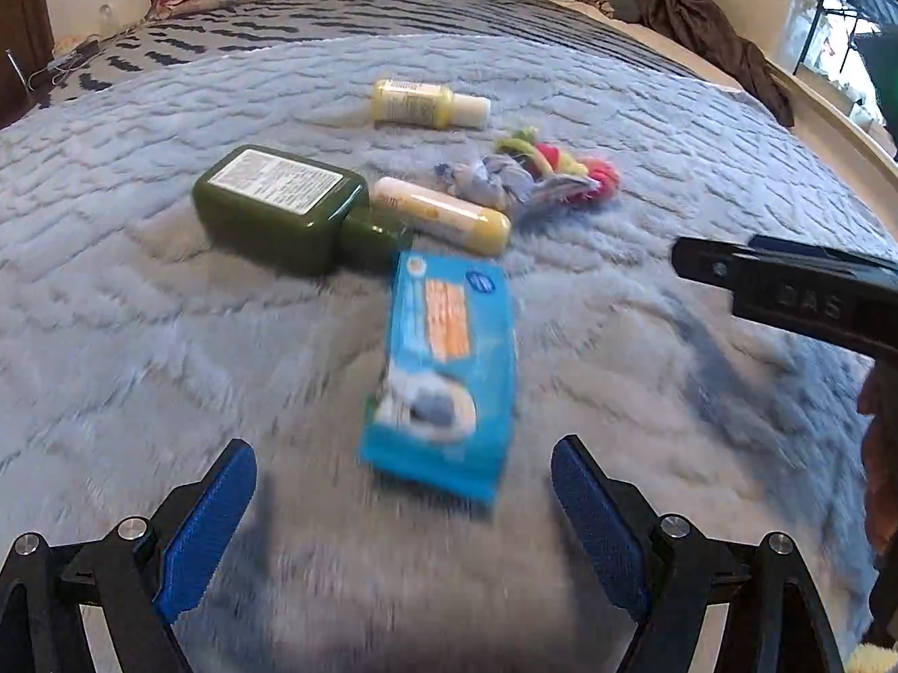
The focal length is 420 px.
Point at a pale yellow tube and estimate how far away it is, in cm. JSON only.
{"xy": [441, 213], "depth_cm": 18.3}
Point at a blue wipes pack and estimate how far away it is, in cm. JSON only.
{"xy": [441, 369], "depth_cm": 13.0}
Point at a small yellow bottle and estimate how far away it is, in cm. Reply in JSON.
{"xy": [431, 105], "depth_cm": 25.3}
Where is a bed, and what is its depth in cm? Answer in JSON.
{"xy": [68, 315], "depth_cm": 15.3}
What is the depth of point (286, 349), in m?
0.15
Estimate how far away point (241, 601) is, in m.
0.10
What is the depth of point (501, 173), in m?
0.19
